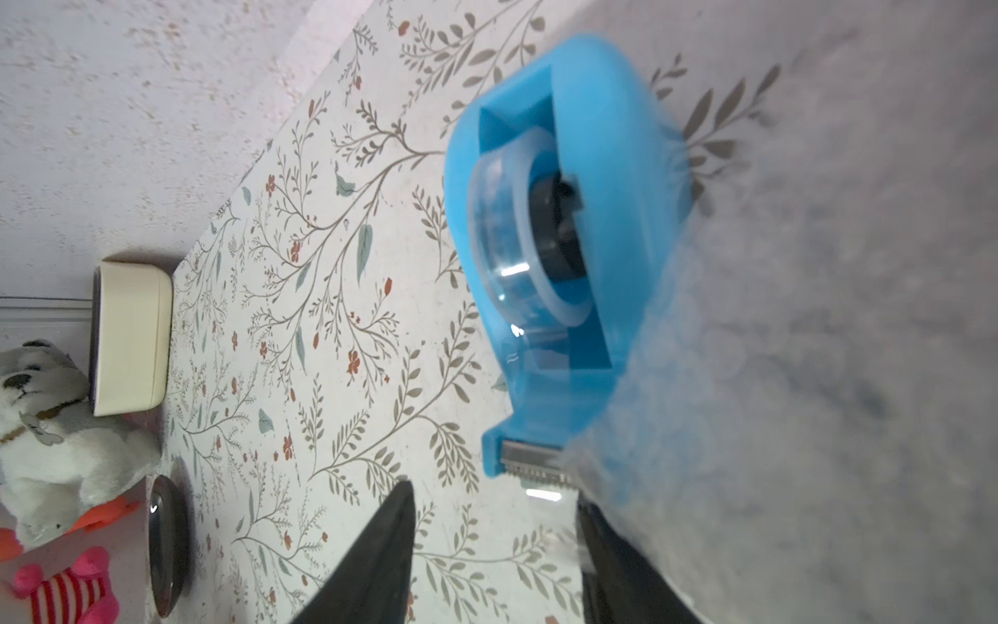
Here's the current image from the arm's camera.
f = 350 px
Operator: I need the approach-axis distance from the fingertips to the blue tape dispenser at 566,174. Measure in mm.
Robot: 14 mm
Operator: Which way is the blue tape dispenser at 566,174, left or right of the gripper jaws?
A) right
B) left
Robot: A)
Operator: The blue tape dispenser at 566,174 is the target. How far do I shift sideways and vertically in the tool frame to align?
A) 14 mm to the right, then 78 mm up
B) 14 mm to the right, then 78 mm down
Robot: A)
